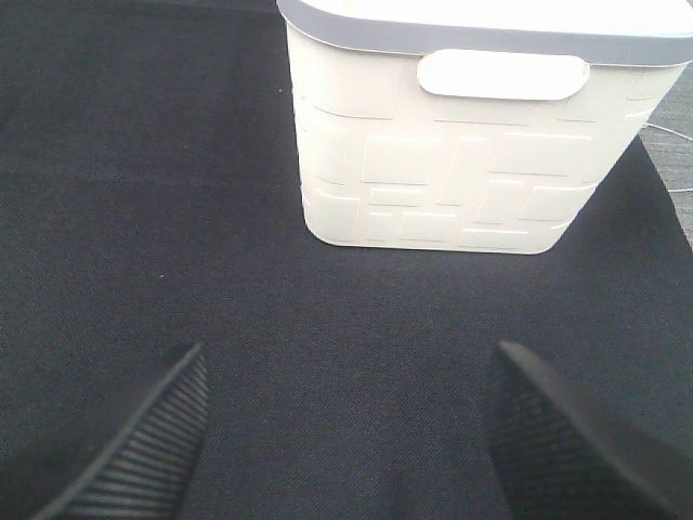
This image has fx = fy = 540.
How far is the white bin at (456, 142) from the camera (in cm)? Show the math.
Actual span ≈ 20.8 cm
Edge pixels: (296, 127), (641, 127)
Span in pixels = 641 − 296 = 345 px
Distance = focal length × actual span / span in pixels = 540 × 20.8 / 345 = 32.6 cm
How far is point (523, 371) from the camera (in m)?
0.10
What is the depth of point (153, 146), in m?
0.51
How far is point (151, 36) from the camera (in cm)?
61.5
